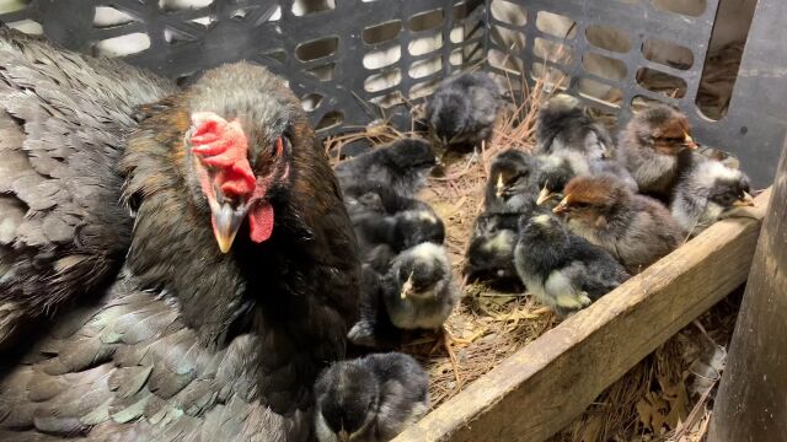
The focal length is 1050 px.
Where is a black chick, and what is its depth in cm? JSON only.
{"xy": [563, 264], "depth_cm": 66.4}
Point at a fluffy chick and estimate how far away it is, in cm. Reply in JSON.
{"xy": [619, 220], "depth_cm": 69.8}
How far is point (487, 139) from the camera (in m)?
0.882
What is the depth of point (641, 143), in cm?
74.8
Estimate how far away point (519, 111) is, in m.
0.901
